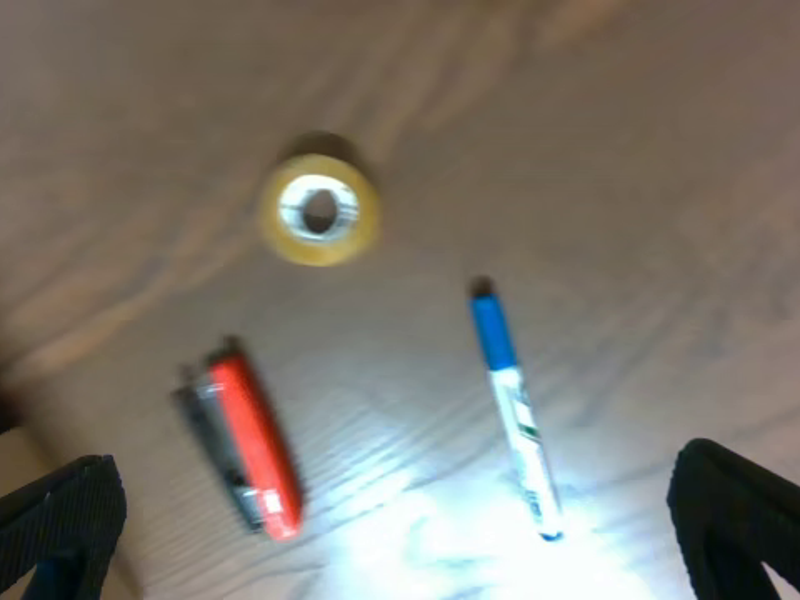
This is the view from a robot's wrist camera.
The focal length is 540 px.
In the image, is the tape roll down or up with respect to the red box cutter? -> up
would sliding the red box cutter to the right take it further from the gripper? -> nope
Say the robot moves its gripper 400 millimetres forward in the direction it's pointing. Would the fingertips end up short of where they'd be level with the tape roll? -> nope
Quick check: is the gripper on the right side of the tape roll? -> yep
